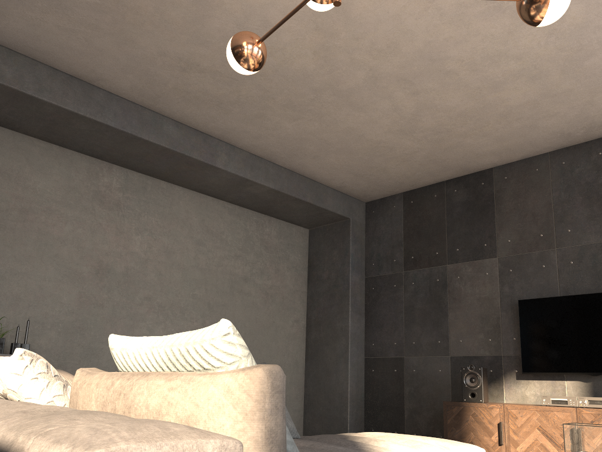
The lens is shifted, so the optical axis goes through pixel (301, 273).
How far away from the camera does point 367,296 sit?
660 cm

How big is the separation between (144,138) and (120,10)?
1305mm

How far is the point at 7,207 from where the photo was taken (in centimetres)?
444

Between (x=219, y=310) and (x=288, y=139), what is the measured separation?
205 cm

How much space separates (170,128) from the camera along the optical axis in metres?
4.83

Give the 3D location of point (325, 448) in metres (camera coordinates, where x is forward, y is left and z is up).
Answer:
(2.43, -0.11, -0.82)

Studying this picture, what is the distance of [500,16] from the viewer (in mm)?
3396

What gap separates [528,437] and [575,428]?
263cm

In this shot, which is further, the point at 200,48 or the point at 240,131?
the point at 240,131

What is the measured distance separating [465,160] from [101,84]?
3644 millimetres

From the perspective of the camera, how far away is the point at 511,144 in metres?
5.15

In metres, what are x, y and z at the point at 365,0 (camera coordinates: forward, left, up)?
(3.30, -0.41, 1.73)

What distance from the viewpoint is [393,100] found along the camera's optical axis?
14.5 feet

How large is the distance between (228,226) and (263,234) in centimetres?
53

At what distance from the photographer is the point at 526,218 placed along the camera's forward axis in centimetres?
532

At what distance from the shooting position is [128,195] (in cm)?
526

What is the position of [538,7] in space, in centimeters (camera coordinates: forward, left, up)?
(190, -87, 97)

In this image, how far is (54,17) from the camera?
3545 millimetres

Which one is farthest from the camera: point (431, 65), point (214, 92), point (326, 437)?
point (214, 92)

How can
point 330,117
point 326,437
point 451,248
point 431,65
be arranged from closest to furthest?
1. point 326,437
2. point 431,65
3. point 330,117
4. point 451,248

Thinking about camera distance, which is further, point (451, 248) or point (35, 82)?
point (451, 248)

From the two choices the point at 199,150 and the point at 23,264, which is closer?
the point at 23,264

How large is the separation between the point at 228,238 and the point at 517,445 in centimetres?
369
